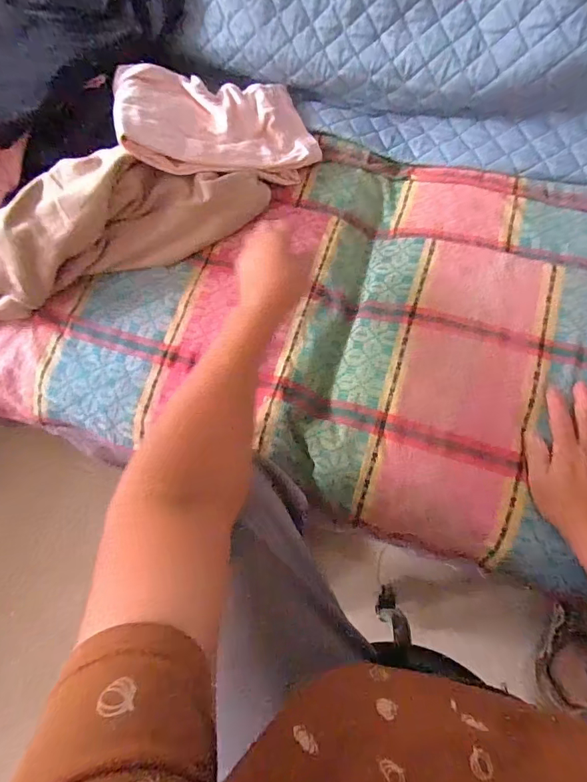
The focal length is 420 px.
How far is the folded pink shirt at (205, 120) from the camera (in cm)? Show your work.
Edge pixels: (113, 116), (321, 148)
True size ~ 31.5 cm
Apparent size = sqrt((321 - 113)**2 + (148 - 116)**2) = 210 px
Distance from the camera = focal length * true size / apparent size = 420 * 31.5 / 210 = 63.0 cm
